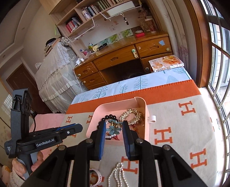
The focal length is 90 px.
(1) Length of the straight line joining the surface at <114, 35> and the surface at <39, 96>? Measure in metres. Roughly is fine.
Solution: My estimate is 3.05 metres.
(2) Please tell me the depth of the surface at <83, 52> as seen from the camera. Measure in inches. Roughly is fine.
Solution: 50 inches or so.
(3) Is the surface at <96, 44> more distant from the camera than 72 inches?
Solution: No
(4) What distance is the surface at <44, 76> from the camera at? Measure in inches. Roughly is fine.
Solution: Approximately 55 inches.
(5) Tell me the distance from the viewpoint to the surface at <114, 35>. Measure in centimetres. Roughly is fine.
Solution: Depth: 117 centimetres.
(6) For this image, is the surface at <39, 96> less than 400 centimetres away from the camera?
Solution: Yes
